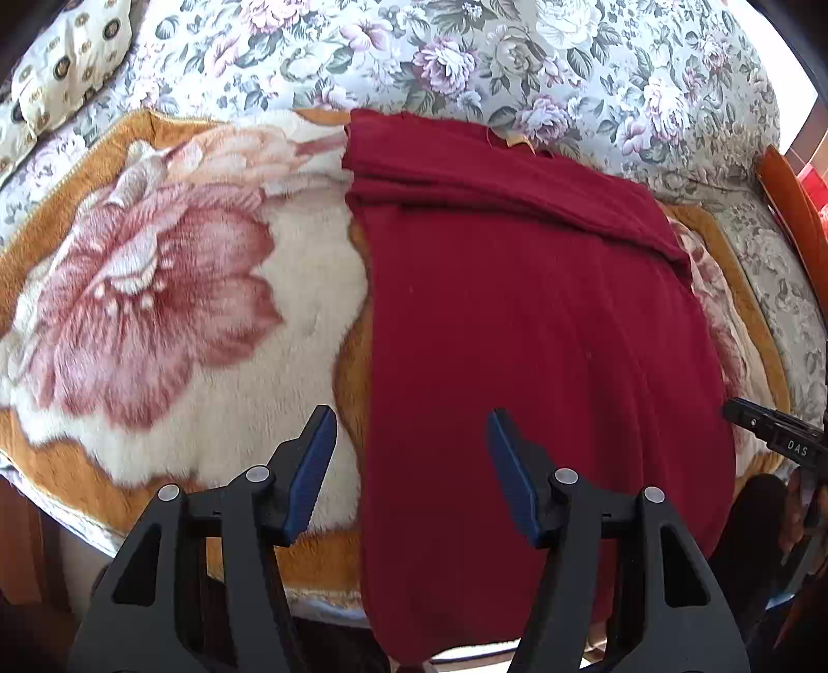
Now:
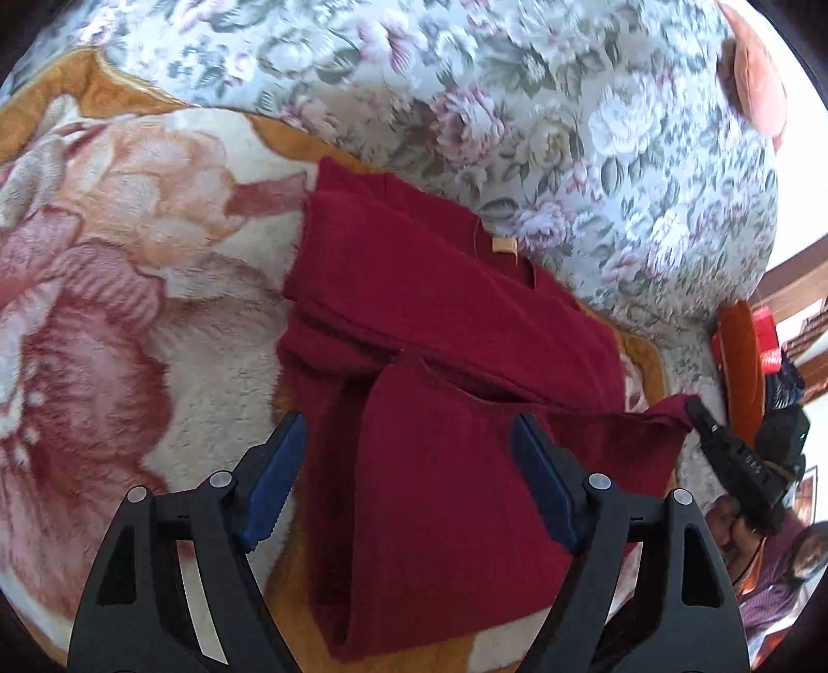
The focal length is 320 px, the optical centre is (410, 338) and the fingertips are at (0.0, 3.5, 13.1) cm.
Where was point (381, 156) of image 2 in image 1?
[397, 108]
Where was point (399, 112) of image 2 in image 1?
[395, 74]
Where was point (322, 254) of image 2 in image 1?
[360, 143]
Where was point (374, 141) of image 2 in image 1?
[388, 100]
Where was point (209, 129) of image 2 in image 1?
[267, 123]
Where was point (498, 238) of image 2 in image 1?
[510, 138]
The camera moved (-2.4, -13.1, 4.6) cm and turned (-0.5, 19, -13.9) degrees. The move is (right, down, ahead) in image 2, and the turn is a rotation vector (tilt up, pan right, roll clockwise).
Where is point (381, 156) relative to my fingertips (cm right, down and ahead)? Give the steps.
Match in image 1: (397, 108)
Lens distortion: too large to triangulate
Depth ≈ 27.3 cm
Right of the camera ≈ -2.8 cm
Down from the camera ≈ -17.7 cm
Offset = (right, down, depth) - fingertips = (-2.8, -17.7, 27.3) - (0.0, 3.5, 13.1) = (-2.8, -21.2, 14.2) cm
Between the fingers? no
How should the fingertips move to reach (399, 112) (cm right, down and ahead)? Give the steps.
Match in image 1: (395, 74)
Lens distortion: too large to triangulate
Depth ≈ 23.7 cm
Right of the camera ≈ -0.9 cm
Down from the camera ≈ -20.5 cm
Offset = (right, down, depth) - fingertips = (-0.9, -20.5, 23.7) - (0.0, 3.5, 13.1) = (-0.9, -24.0, 10.6) cm
Between the fingers? no
